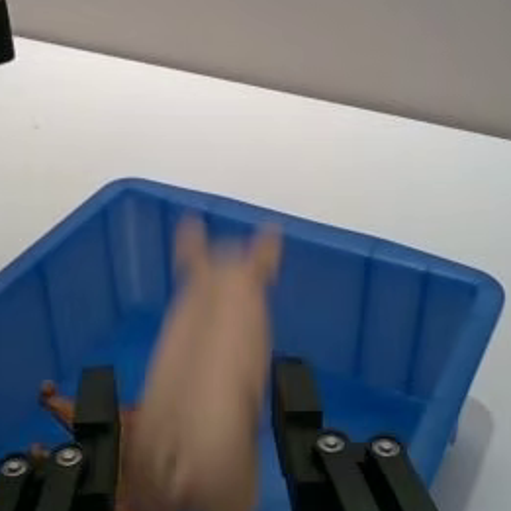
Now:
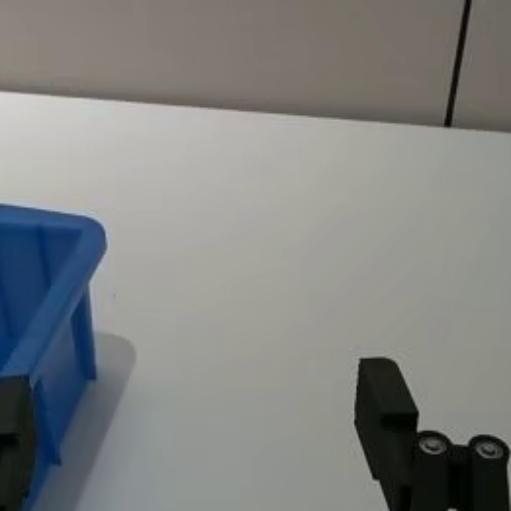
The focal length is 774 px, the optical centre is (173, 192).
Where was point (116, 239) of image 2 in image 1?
hidden
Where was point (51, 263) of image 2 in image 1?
[428, 312]
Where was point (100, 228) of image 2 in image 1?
[500, 288]
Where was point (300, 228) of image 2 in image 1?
out of view
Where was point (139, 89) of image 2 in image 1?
[477, 119]
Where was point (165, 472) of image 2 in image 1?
out of view
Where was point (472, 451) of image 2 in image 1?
on the gripper
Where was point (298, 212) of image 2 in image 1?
out of view
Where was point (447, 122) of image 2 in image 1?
out of view
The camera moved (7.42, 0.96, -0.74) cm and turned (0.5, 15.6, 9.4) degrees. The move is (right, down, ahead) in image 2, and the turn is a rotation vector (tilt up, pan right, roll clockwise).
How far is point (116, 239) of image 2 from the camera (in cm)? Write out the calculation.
Match in image 1: hidden, so can't triangulate
Depth ≈ 42.8 cm
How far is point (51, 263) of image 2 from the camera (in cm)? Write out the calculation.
Match in image 1: (428, 312)
Lens distortion: small
With the camera's turn undone = (428, 312) rotated by (-0.5, -15.6, -9.4) degrees = (225, 288)
Disparity in x = 225 - 51 = 174 px
Pixels from centre = 225 - 173 = 52 px
Depth = (focal length · move right - pixels from centre · move ahead) / disparity = (774 · 7.42 - 52 · (-0.74)) / 174 = (5743.08 - (-38.48)) / 174 = 5781.56 / 174 = 33.2 cm
